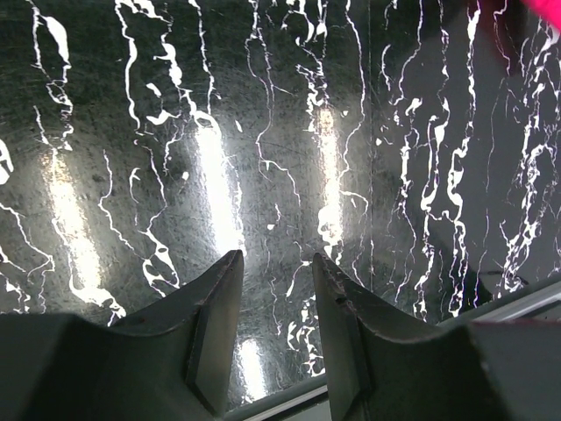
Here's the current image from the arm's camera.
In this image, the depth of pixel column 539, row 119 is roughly 421 mm.
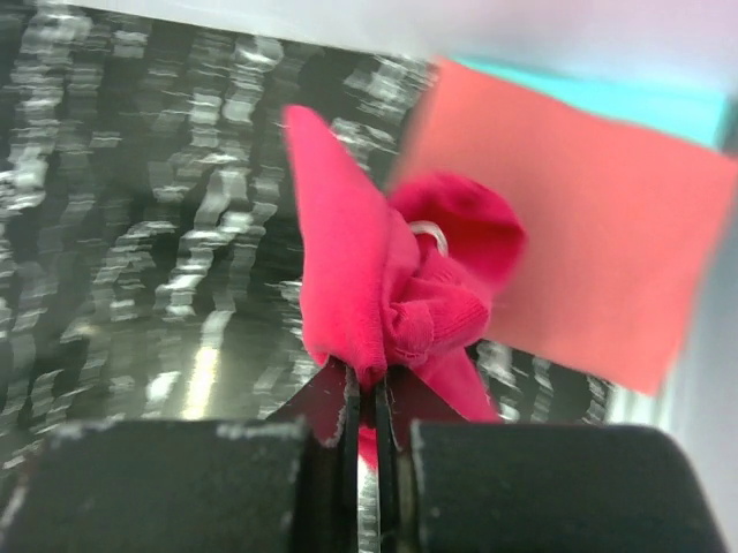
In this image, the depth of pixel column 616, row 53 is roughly 348 mm.
